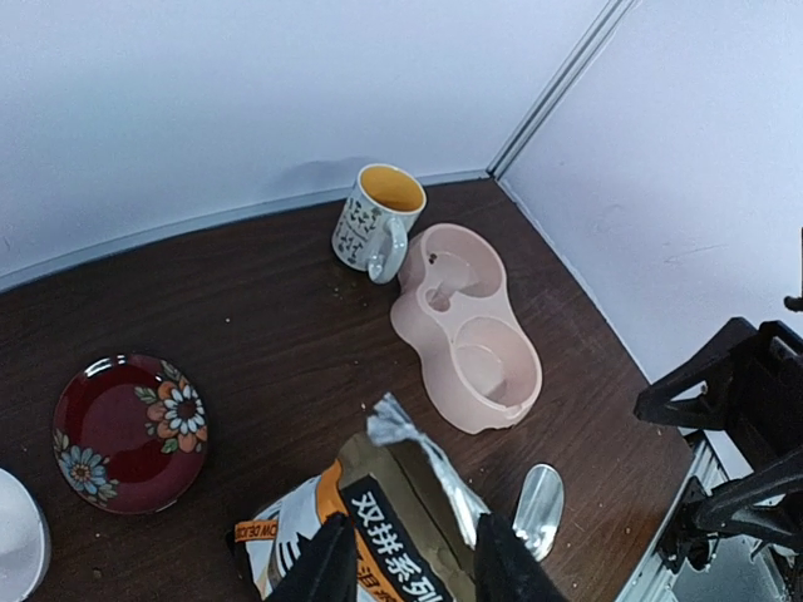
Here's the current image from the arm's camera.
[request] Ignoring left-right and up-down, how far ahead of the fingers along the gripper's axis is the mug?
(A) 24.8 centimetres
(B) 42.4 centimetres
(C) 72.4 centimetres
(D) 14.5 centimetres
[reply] B
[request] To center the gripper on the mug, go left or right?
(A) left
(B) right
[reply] A
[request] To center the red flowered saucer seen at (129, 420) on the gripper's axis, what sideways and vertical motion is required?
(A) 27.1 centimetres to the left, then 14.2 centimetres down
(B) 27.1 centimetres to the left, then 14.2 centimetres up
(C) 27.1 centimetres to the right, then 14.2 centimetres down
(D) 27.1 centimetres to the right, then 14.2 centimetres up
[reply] A
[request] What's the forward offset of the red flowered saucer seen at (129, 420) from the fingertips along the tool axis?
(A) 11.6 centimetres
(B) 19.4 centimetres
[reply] B
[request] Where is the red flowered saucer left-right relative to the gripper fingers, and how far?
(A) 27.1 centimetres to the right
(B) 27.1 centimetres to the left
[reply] B
